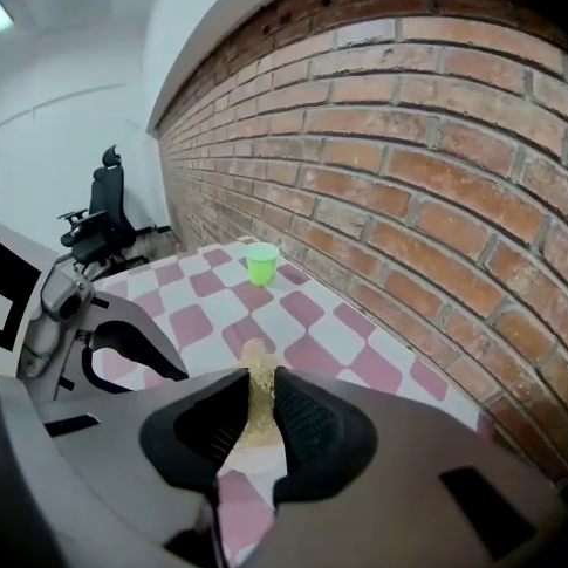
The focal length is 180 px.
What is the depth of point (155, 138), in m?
1.79
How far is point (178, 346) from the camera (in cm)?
27.4
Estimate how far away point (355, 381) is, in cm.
23.3
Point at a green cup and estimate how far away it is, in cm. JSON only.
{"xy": [261, 257], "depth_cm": 35.5}
